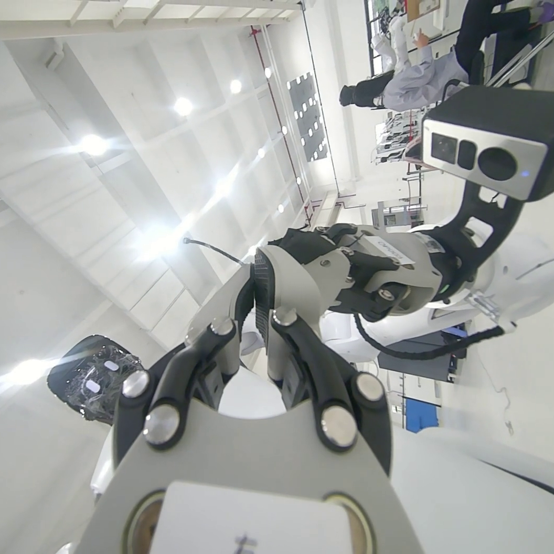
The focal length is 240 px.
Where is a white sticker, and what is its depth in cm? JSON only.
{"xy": [200, 518], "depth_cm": 4.3}
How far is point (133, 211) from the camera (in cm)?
508.7
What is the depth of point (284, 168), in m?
7.45
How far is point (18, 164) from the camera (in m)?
4.02
